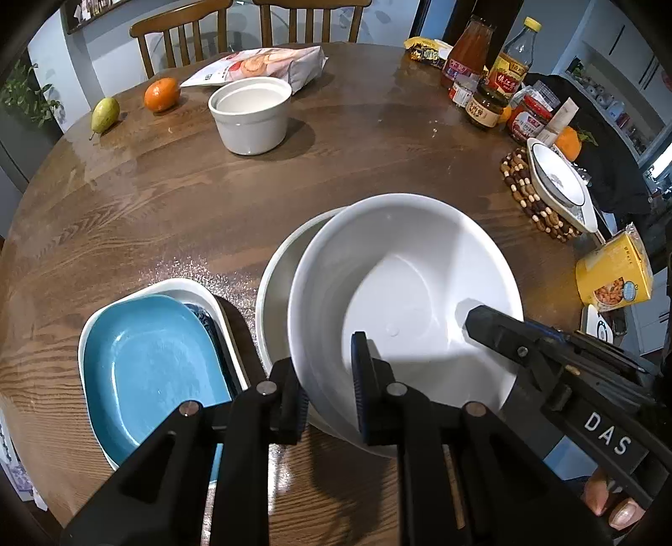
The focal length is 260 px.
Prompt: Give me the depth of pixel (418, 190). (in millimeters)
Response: 251 mm.

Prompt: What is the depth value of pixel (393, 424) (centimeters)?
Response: 6.7 cm.

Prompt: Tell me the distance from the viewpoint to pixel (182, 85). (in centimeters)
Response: 28.2 cm.

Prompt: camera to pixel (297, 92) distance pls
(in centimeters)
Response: 30.5 cm.

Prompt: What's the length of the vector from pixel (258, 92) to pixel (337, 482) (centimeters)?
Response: 36.4 cm.

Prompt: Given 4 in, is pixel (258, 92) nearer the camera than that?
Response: No.

